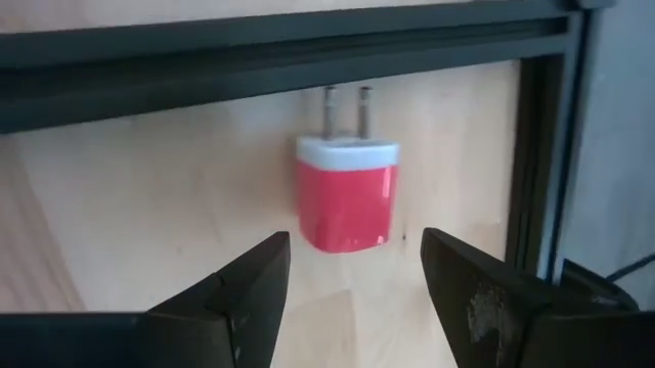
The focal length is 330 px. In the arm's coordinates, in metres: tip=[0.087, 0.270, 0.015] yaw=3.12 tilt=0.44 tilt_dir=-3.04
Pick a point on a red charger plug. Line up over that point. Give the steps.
Red charger plug: pixel (348, 199)
Going straight down, the gripper lands at: (360, 245)
Offset right in the picture ≈ -0.006 m
Offset up in the picture ≈ 0.018 m
Picture right, in the arm's axes = (cos(yaw), sin(yaw)) = (cos(3.12), sin(3.12)) = (-1.000, 0.022)
Picture up, in the arm's axes = (-sin(yaw), cos(yaw)) = (-0.022, -1.000)
Move = offset right × picture right + offset up × picture up = -0.006 × (-1.000, 0.022) + 0.018 × (-0.022, -1.000) = (0.006, -0.018) m
New position = tip + move = (0.087, 0.270) + (0.006, -0.018) = (0.093, 0.252) m
Length of the move = √(0.006² + (-0.018)²) = 0.019 m
Lined up already (within 0.02 m)? 0.019 < 0.02, so yes
